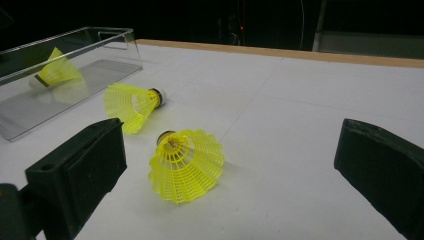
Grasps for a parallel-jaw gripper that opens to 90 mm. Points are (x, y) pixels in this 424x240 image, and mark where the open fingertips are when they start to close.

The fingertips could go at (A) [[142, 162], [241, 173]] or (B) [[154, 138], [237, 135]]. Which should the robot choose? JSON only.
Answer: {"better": "A", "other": "misses"}

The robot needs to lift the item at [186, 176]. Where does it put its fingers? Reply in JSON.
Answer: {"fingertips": [[143, 175], [234, 153]]}

